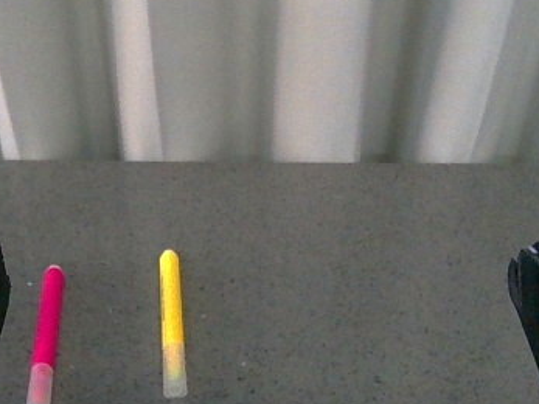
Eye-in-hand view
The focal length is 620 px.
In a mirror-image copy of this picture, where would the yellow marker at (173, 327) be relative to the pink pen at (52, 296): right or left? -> left
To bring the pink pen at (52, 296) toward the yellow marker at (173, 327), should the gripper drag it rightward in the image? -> yes
